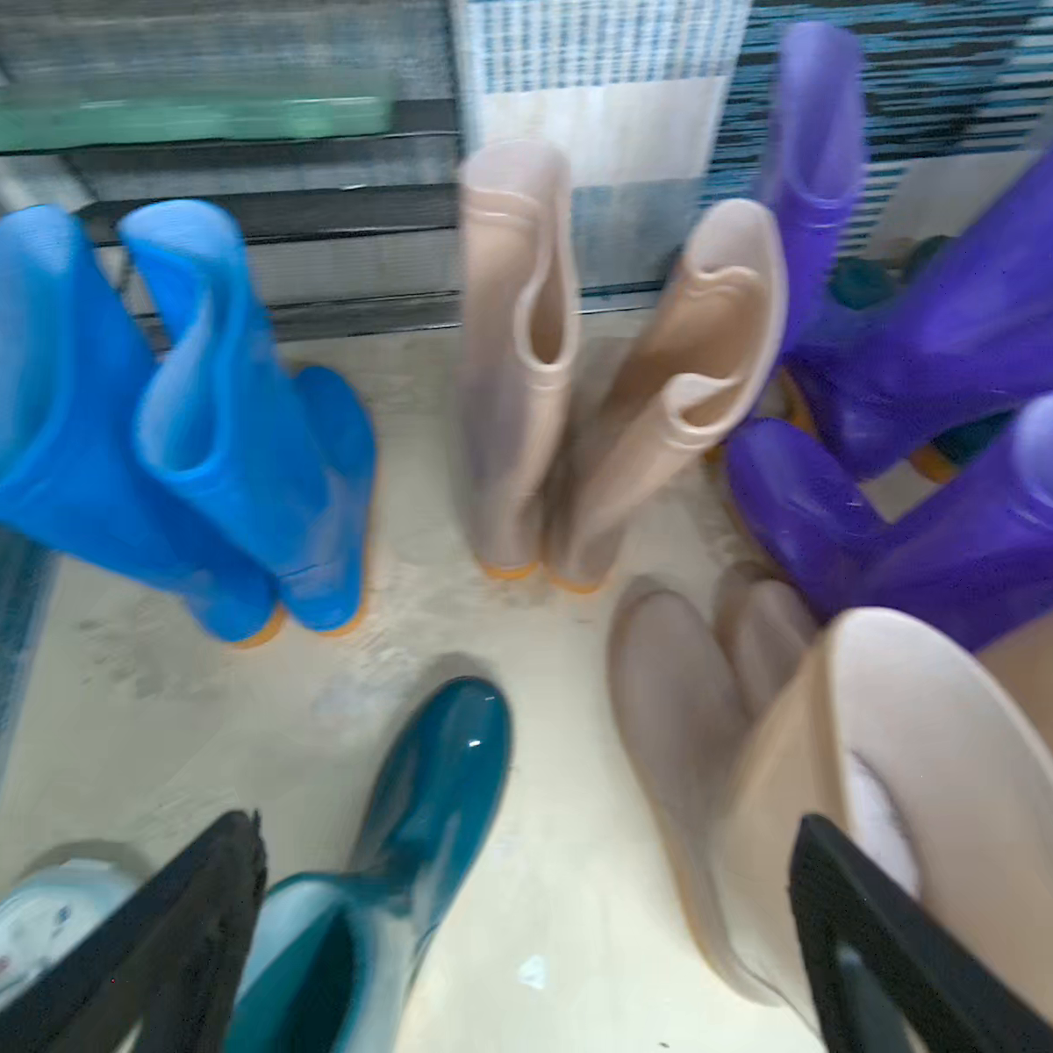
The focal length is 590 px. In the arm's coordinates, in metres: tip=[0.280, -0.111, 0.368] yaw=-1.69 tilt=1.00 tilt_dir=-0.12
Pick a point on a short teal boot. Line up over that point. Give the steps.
Short teal boot: at (431, 787)
Spot straight below the gripper: (524, 875)
Error right in the picture ≈ -0.060 m
Error up in the picture ≈ 0.045 m
Picture right, in the arm's axes = (cos(yaw), sin(yaw)) = (cos(-1.69), sin(-1.69)) = (-0.119, -0.993)
Picture up, in the arm's axes = (-sin(yaw), cos(yaw)) = (0.993, -0.119)
Move = error right * picture right + error up * picture up = -0.060 * (-0.119, -0.993) + 0.045 * (0.993, -0.119) = (0.052, 0.054) m
Goal = tip + move = (0.280, -0.111) + (0.052, 0.054) = (0.332, -0.057) m
Length of the move = sqrt(0.052^2 + 0.054^2) = 0.075 m
Lined up already (within 0.02 m)? 0.075 >= 0.02, so no
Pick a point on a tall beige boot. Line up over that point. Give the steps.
Tall beige boot: at (513, 181)
Spot straight below the gripper: (524, 875)
Error right in the picture ≈ -0.008 m
Error up in the picture ≈ 0.290 m
Picture right, in the arm's axes = (cos(yaw), sin(yaw)) = (cos(-1.69), sin(-1.69)) = (-0.119, -0.993)
Picture up, in the arm's axes = (-sin(yaw), cos(yaw)) = (0.993, -0.119)
Move = error right * picture right + error up * picture up = -0.008 * (-0.119, -0.993) + 0.290 * (0.993, -0.119) = (0.289, -0.027) m
Goal = tip + move = (0.280, -0.111) + (0.289, -0.027) = (0.569, -0.138) m
Length of the move = sqrt(0.289^2 + (-0.027)^2) = 0.290 m
Lined up already (within 0.02 m)? 0.290 >= 0.02, so no
